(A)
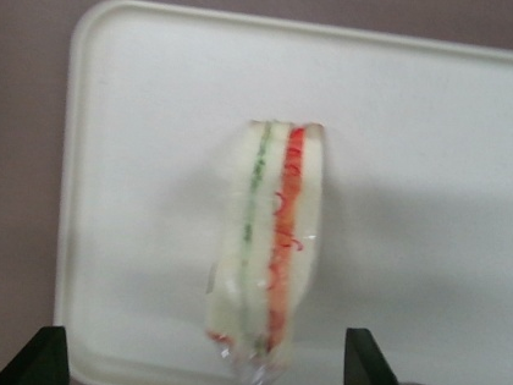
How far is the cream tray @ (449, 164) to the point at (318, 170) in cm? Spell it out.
nine centimetres
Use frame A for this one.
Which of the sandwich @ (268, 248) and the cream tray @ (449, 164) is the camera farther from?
the cream tray
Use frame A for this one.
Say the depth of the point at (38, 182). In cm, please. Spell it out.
thirty-two centimetres
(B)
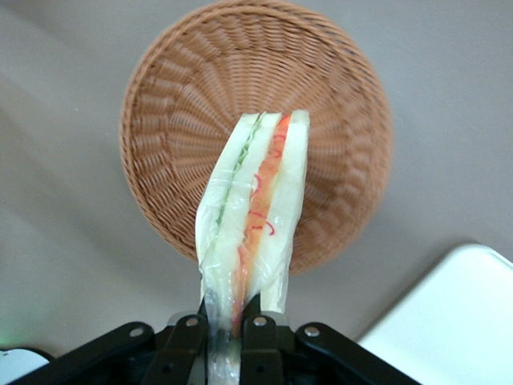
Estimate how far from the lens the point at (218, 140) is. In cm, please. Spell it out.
thirty-seven centimetres
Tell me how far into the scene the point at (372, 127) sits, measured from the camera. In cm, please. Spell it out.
thirty centimetres
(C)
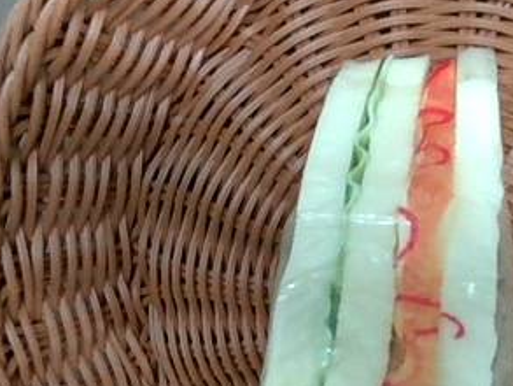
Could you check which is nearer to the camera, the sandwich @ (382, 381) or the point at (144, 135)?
the sandwich @ (382, 381)
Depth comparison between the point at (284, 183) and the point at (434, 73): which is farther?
the point at (284, 183)
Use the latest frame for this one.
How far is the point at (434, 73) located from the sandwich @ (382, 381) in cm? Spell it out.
nine centimetres
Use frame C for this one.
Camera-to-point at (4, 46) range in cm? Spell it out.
twenty centimetres
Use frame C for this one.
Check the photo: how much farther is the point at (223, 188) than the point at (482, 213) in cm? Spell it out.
eight centimetres
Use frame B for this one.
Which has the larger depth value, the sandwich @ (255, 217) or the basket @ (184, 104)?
the basket
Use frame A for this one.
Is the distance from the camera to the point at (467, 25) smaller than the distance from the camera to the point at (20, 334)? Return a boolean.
true
